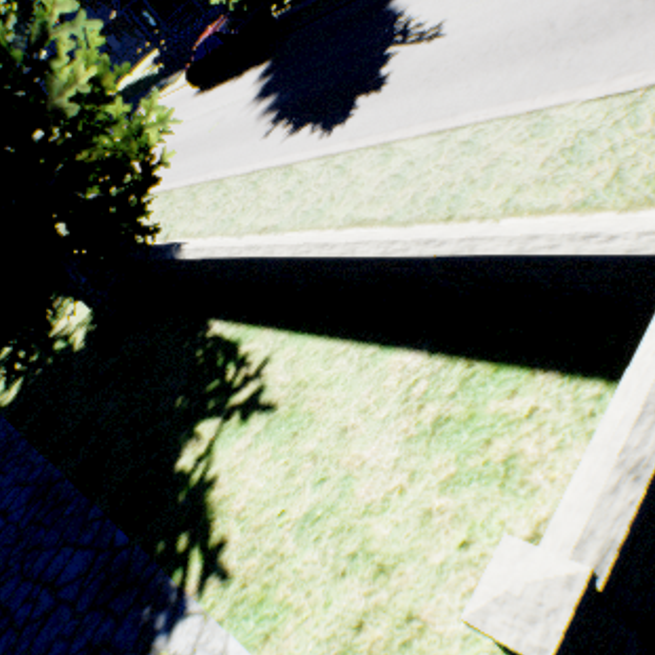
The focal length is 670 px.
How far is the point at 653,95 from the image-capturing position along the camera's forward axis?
6768 mm

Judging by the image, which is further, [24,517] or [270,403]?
[24,517]

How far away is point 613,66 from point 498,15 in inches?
168

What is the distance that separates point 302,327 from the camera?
8.00m

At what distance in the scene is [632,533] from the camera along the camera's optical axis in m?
3.32

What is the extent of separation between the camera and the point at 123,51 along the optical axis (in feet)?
221

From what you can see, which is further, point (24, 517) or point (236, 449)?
point (24, 517)

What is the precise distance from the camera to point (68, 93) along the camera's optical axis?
390 inches

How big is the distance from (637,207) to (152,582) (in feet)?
17.8

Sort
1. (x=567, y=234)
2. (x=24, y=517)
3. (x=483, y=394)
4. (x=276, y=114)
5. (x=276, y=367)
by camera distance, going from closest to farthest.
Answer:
(x=567, y=234) → (x=483, y=394) → (x=276, y=367) → (x=24, y=517) → (x=276, y=114)

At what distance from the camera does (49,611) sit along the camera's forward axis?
7066 mm

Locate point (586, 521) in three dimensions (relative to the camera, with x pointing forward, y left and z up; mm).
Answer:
(3348, -1207, -890)

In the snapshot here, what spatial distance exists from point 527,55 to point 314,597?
7.92 metres

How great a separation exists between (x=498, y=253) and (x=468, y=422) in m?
1.34

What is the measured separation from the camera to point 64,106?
9979 mm

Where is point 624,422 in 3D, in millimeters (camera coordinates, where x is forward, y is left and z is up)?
(3579, -1499, -461)

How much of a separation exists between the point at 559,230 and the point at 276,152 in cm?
962

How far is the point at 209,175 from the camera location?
1567 centimetres

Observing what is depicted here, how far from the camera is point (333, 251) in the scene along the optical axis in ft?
23.0

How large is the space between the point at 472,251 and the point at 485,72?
5.69m

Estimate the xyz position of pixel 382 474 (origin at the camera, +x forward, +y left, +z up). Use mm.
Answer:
(5592, -424, -1153)

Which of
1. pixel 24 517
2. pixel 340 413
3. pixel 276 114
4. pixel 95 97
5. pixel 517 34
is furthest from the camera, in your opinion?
pixel 276 114

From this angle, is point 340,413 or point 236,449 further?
point 236,449
